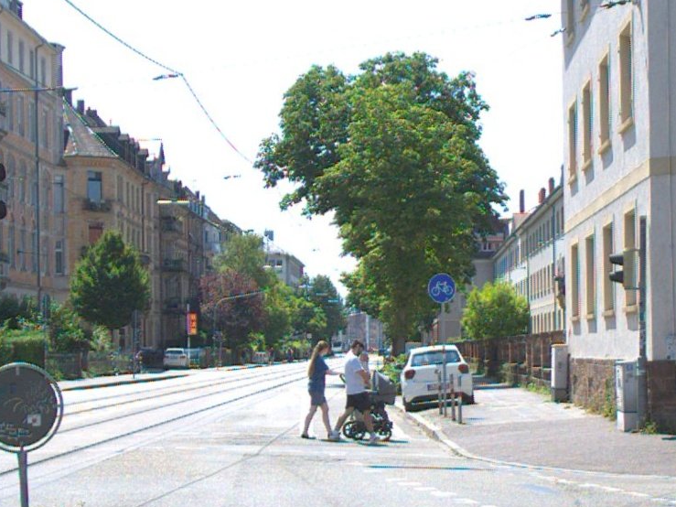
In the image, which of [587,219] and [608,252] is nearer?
[608,252]

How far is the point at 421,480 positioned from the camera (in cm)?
1690

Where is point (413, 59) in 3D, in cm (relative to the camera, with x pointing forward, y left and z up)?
(6424, -328, 796)

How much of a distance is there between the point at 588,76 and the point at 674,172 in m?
7.81

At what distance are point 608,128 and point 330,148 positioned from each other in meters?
33.0

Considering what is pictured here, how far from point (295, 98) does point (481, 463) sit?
44.1 metres

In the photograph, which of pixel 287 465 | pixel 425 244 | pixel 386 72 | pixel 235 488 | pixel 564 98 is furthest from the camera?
pixel 386 72

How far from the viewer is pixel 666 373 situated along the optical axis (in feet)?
75.3

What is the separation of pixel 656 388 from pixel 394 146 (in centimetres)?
3001

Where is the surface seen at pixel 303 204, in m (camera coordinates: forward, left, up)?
(66.53, 1.54, 2.07)

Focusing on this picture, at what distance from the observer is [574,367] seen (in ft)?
109

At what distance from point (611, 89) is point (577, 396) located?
726 cm

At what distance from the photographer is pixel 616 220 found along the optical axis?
1056 inches

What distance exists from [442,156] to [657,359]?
30.4m

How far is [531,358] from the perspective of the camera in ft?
144

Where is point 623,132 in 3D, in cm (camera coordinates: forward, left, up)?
(2566, -497, 201)

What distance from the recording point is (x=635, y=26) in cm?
2455

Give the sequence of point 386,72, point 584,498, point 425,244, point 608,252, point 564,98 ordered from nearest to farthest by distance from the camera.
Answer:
point 584,498 → point 608,252 → point 564,98 → point 425,244 → point 386,72

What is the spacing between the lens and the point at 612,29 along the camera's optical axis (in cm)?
2716

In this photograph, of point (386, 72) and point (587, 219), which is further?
point (386, 72)

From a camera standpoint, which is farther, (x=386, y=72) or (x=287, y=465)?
(x=386, y=72)

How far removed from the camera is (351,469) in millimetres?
18823

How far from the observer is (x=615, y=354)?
88.8 ft
